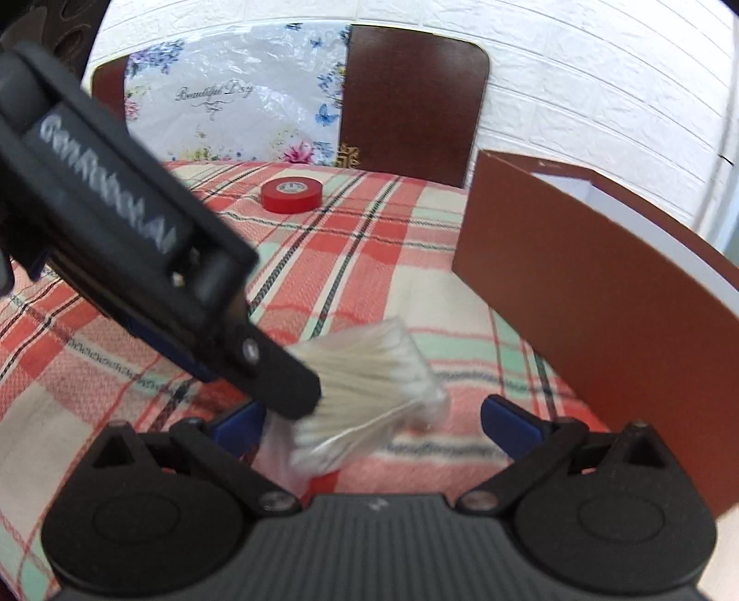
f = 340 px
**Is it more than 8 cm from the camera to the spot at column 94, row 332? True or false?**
true

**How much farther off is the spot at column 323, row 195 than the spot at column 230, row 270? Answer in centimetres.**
With the spot at column 230, row 270 set to zero depth, the spot at column 323, row 195 sits at 32.8 cm.

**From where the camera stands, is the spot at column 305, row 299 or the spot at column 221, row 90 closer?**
Of the two, the spot at column 305, row 299 and the spot at column 221, row 90, the one nearest the camera is the spot at column 305, row 299.

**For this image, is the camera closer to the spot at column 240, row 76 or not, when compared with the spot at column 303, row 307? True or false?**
false

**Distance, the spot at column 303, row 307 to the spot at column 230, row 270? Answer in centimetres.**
The actual distance between the spot at column 303, row 307 and the spot at column 230, row 270 is close to 17.0 cm.

